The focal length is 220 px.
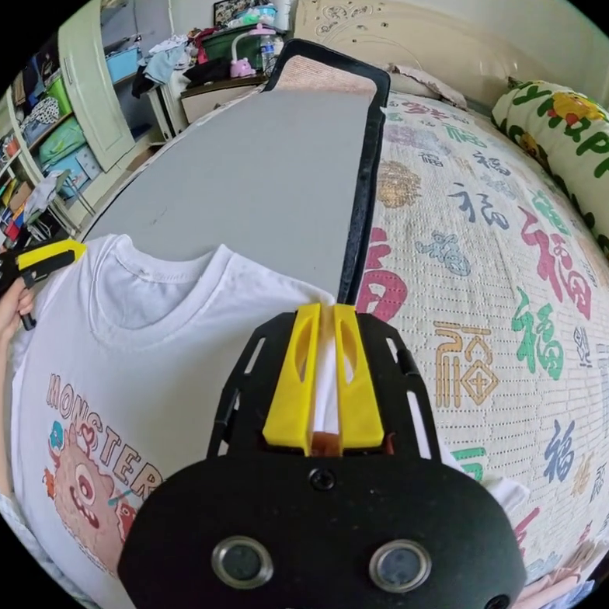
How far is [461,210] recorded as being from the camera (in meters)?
0.332

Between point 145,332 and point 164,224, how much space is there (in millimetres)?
204

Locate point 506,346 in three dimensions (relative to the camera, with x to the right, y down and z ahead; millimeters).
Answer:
(268, 54, 208)

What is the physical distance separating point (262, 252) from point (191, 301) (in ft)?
0.356

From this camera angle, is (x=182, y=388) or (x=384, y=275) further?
(x=384, y=275)

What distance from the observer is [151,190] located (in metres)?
0.393

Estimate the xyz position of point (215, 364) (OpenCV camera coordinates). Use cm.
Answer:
(-9.2, 6.0, 20.9)

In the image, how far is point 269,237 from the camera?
29.2cm

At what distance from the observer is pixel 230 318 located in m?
0.228

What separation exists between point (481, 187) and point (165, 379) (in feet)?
2.317

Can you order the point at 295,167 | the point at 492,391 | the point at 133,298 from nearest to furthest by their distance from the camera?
1. the point at 492,391
2. the point at 133,298
3. the point at 295,167

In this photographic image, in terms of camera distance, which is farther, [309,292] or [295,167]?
[295,167]

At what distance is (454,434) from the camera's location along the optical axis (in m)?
0.176

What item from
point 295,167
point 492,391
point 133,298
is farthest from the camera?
point 295,167

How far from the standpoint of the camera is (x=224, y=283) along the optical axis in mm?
241

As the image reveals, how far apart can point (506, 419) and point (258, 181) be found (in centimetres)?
52.7

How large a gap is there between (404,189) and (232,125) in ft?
1.905

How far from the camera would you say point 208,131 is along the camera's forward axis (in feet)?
1.780

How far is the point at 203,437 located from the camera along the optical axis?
0.178 m

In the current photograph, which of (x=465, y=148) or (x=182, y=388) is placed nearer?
(x=182, y=388)

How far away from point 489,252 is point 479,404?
0.833 ft

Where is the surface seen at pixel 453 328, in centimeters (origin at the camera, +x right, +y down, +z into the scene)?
(18.5, 2.9, 23.1)

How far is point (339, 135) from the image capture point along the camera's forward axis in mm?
458
